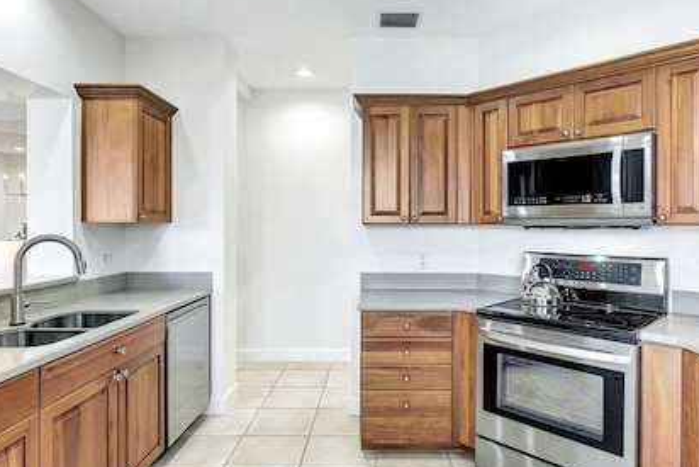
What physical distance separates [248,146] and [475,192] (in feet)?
8.74

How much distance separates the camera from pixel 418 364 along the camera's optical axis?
2.81 metres

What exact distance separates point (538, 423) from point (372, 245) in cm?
162

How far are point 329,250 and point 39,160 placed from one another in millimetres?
2603

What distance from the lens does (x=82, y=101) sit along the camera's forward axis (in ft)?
9.96

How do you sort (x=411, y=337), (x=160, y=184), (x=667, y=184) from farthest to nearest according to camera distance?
(x=160, y=184) → (x=411, y=337) → (x=667, y=184)

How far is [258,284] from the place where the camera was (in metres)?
4.87

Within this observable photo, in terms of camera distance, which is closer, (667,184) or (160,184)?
(667,184)

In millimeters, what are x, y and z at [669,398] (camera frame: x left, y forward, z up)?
(-1408, 1983, -723)

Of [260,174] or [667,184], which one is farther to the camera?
[260,174]

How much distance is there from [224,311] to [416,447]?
5.60 ft

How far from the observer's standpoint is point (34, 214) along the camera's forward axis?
299 cm

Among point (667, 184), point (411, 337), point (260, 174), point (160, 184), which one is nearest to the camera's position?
point (667, 184)

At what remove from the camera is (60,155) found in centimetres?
298

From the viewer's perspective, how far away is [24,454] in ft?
5.59

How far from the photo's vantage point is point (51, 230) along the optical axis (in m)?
2.97

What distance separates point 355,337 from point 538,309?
1.39 m

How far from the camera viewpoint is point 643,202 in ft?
7.59

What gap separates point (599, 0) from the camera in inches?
110

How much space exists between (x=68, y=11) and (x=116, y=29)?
0.51m

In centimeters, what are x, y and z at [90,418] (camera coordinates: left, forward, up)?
(113, 210, -81)

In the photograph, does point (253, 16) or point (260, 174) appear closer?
point (253, 16)

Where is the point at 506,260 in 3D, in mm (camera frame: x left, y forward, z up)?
(-1123, 3250, -192)
